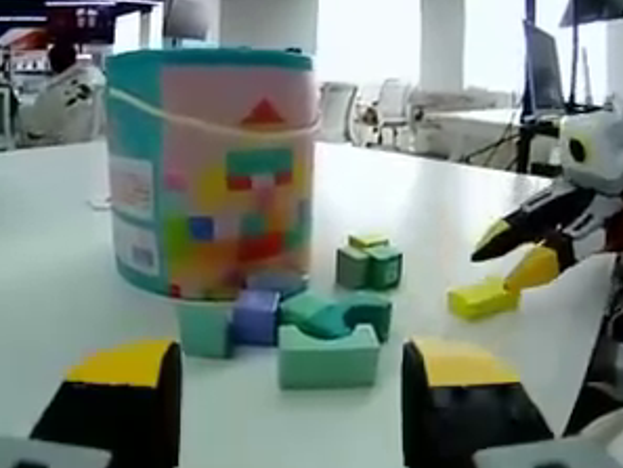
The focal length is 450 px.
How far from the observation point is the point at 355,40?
5.070 meters

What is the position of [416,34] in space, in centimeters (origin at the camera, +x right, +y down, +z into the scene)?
(125.4, -225.4, 466.6)

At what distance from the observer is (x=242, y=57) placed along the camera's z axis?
29.9cm

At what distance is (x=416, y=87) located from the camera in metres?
4.610

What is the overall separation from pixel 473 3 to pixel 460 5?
0.153 metres

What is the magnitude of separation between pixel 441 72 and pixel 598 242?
4745 mm

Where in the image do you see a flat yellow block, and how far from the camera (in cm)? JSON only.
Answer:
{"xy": [481, 296], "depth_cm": 34.5}

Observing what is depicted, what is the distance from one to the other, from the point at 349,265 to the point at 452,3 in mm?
4920

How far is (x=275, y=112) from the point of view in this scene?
32.7cm

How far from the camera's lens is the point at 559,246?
0.329m

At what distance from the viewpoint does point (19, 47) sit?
15.201 feet

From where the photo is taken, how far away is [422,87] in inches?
185.42

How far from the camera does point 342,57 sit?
518.9 cm

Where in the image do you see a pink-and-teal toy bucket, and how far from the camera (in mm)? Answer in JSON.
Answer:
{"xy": [210, 168], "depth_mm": 321}

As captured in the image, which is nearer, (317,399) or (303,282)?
(317,399)

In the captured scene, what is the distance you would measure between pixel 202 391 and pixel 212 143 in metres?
0.174

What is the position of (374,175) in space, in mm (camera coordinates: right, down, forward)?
(120, -110, 834)

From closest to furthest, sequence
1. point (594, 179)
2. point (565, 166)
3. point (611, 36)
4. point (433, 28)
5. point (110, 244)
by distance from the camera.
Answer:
point (594, 179) < point (565, 166) < point (110, 244) < point (611, 36) < point (433, 28)
